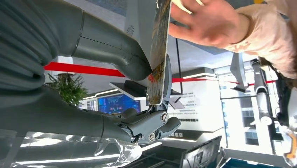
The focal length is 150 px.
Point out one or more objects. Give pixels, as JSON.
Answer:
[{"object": "patterned card", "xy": [159, 52]}]

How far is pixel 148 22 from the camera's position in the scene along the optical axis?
3.961ft

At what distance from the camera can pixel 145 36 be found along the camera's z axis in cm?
118.4

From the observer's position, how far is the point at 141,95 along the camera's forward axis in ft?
3.171

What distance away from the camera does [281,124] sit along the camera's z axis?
139.3cm

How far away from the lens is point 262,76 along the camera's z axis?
5.041 ft
